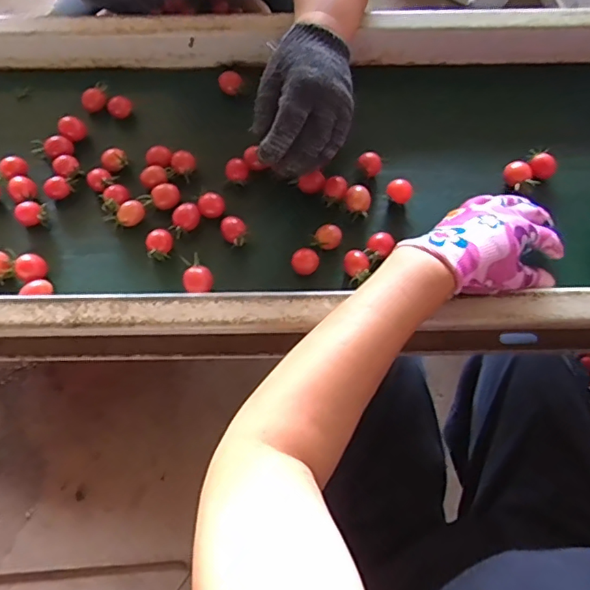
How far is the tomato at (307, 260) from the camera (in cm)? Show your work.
Edge pixels: (290, 262), (319, 262)
True span ≈ 2.8 cm
Span in the image = 319 - 290 = 29 px
Focal length ≈ 520 px
Distance = focal length · true span / span in the image = 520 · 2.8 / 29 = 50.2 cm
